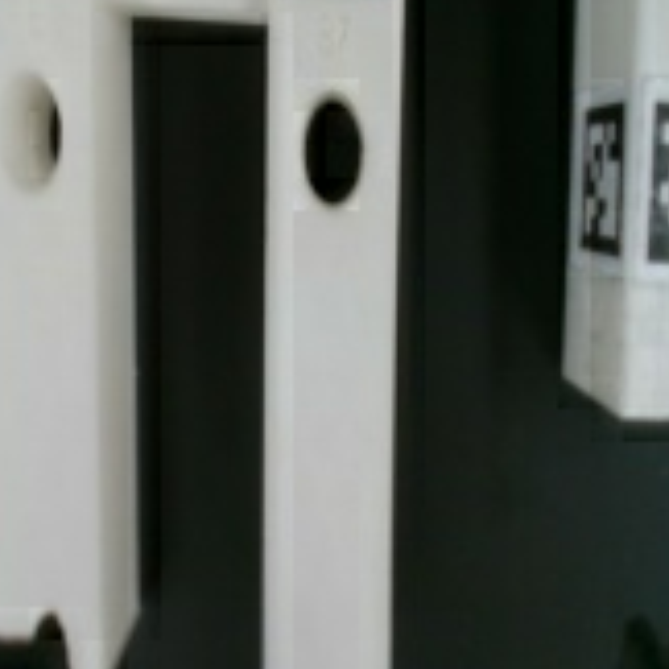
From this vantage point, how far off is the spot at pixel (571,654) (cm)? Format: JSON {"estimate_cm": 18.7}
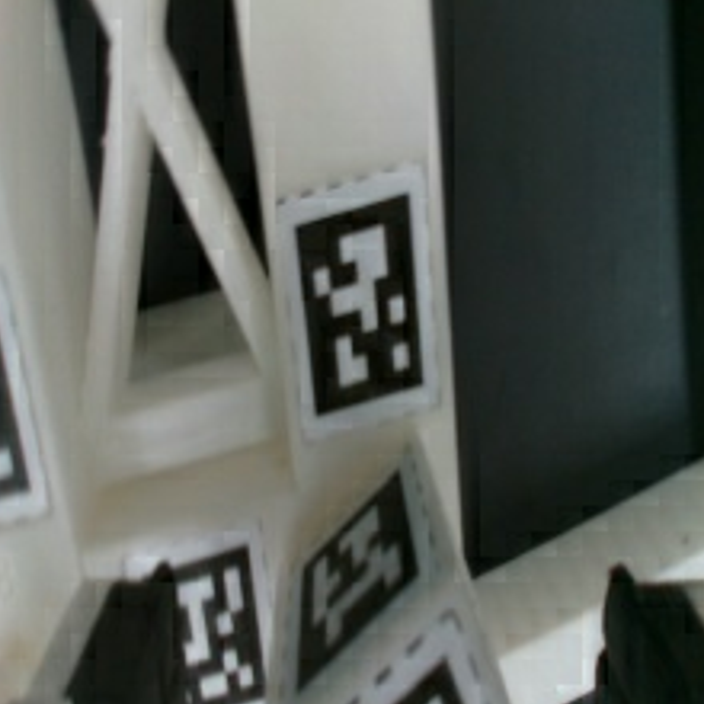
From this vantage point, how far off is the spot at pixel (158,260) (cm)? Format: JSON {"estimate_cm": 18.4}
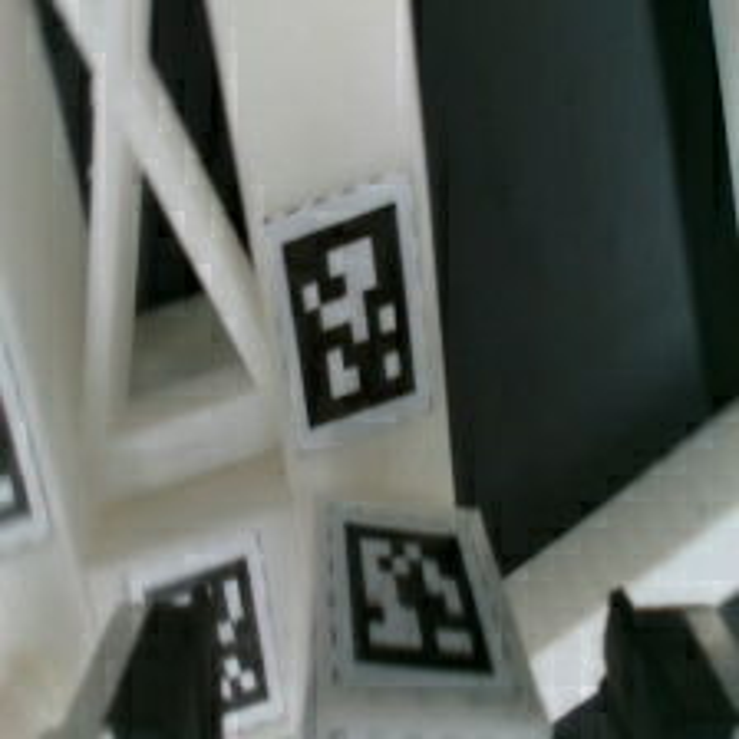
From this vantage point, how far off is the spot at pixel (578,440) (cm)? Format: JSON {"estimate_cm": 21.4}
